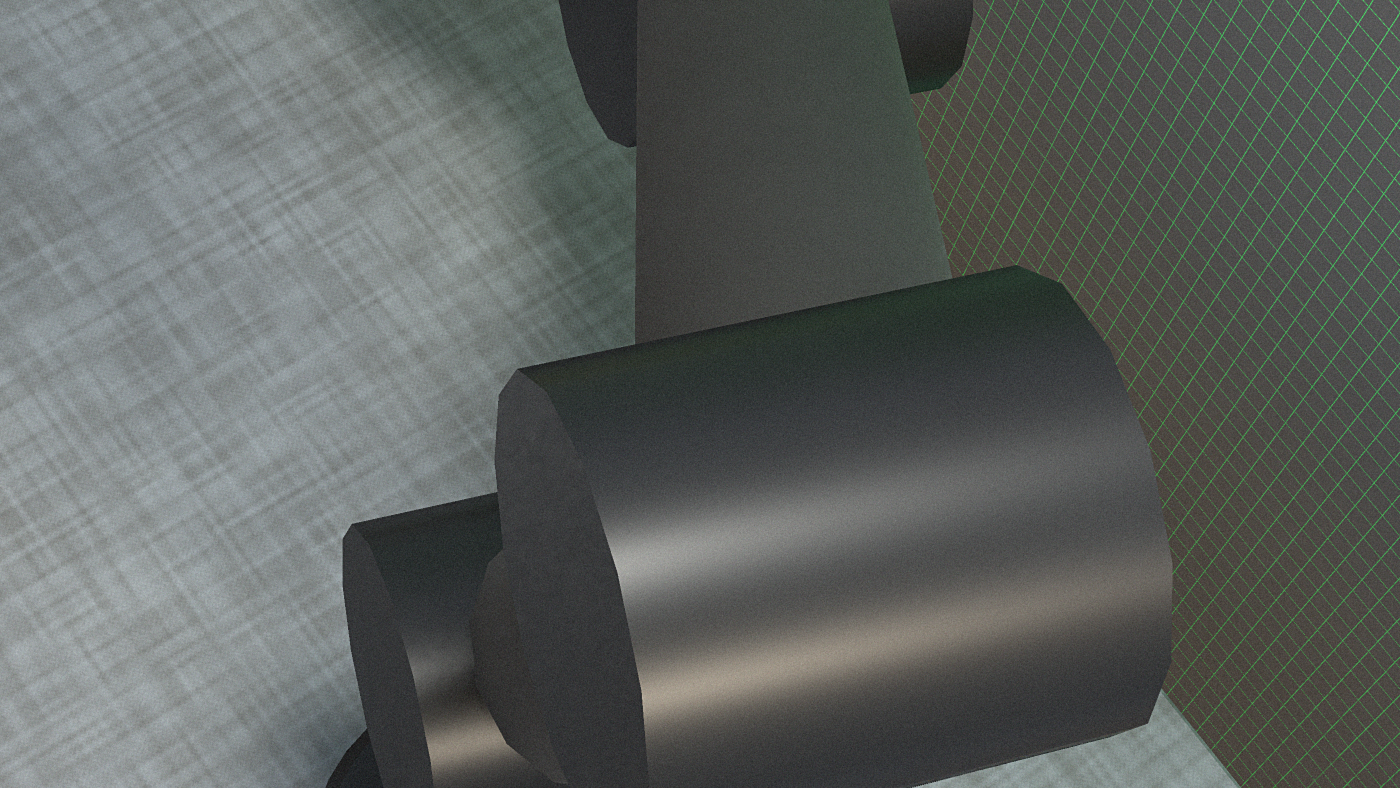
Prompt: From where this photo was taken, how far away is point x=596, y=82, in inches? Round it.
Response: 33

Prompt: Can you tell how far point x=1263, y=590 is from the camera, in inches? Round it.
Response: 40

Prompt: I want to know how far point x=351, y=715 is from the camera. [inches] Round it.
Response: 35

